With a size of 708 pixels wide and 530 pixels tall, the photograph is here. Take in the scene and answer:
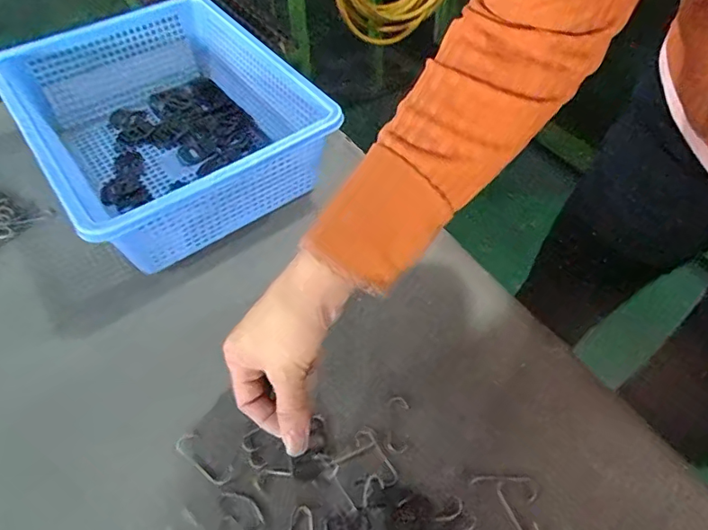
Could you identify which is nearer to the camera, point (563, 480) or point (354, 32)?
point (563, 480)

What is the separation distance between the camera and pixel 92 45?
23.01 inches

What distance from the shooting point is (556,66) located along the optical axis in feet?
1.004

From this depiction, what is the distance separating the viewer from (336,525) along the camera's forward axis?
0.370 meters

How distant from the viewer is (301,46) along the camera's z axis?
1427mm

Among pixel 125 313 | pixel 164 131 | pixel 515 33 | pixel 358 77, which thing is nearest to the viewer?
pixel 515 33

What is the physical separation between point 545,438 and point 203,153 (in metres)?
0.446

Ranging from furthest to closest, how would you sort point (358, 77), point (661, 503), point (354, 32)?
point (358, 77)
point (354, 32)
point (661, 503)

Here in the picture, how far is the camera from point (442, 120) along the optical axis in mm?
311

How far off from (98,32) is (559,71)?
513 mm

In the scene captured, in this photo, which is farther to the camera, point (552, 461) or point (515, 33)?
point (552, 461)

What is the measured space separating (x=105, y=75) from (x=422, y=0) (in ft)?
3.737

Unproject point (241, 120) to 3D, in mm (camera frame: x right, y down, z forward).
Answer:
(-131, -171, 611)

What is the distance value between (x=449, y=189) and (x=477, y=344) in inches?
6.51

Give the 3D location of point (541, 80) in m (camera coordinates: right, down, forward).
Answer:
(0.116, -0.115, 0.311)

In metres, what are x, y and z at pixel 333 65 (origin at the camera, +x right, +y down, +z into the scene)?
(-0.061, -0.606, 1.539)

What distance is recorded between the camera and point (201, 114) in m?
0.626

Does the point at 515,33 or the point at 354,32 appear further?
the point at 354,32

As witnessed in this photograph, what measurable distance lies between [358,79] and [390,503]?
4.839ft

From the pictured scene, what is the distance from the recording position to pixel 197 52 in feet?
2.126

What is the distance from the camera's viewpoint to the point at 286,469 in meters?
0.391

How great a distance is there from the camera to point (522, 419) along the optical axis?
409 mm

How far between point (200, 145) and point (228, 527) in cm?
39.3
